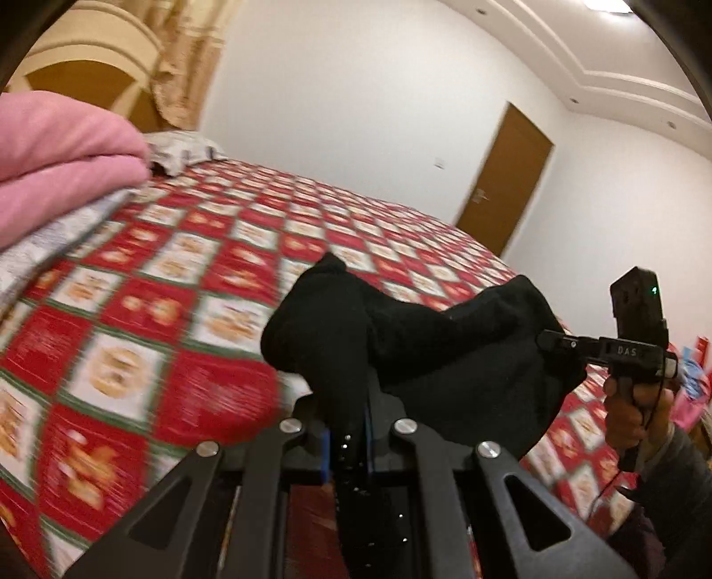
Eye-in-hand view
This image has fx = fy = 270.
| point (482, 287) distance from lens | 72.3 cm |
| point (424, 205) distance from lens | 243.1 cm |
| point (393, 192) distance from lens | 230.4 cm |
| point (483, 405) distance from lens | 15.8 cm |
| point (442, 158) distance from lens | 218.5 cm |
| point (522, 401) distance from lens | 17.2 cm |
